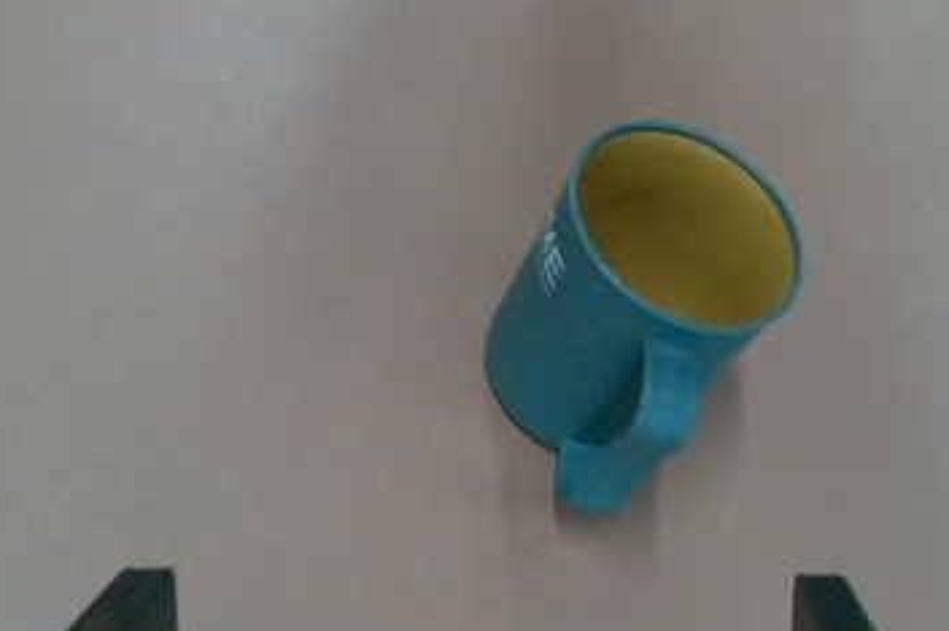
Within the frame, could more equal-width items be lined up side by side to the left of the cup than to its right? -> yes
To approach the cup, should a gripper at the image's centre head right or left in the picture? -> right
